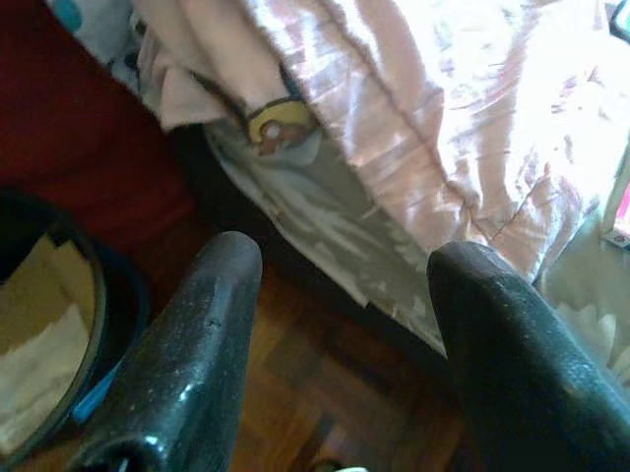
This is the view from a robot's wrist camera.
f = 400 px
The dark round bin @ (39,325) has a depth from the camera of 0.52 m.
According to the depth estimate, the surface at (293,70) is 0.29 m from the camera.
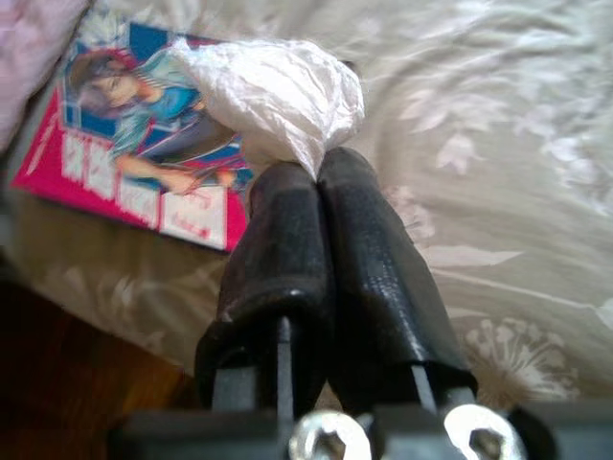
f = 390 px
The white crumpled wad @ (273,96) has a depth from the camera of 0.09 m.
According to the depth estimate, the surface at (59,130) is 0.27 m from the camera.
